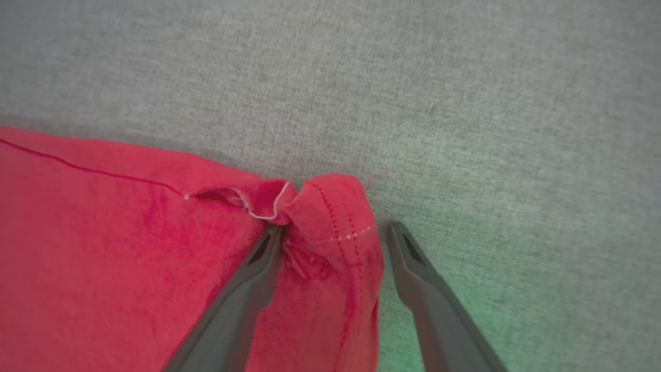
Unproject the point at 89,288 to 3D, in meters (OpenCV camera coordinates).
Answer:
(-0.093, 0.040, 0.095)

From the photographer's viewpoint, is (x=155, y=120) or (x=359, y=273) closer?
(x=359, y=273)

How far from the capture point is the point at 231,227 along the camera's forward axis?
93 mm

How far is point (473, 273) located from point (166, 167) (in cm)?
12.2

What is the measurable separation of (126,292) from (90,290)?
0.015m

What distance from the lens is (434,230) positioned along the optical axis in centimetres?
9.6

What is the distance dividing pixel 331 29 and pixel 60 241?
0.457 feet

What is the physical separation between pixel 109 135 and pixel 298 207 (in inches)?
3.71

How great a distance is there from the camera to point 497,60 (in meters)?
0.100

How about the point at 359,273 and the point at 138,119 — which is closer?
the point at 359,273

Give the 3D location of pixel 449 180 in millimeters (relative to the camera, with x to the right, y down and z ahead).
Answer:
(46, -2, 97)

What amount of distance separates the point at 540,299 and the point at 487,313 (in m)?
0.021

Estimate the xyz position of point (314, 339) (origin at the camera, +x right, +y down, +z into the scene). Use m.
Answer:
(-0.005, 0.056, 0.091)

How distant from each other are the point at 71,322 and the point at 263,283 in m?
0.087

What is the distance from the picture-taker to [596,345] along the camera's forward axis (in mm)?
90

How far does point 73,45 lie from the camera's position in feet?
0.372

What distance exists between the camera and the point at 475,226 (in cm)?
9.5

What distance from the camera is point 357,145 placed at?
0.100 meters

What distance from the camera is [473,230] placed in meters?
0.095

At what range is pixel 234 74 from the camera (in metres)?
0.105
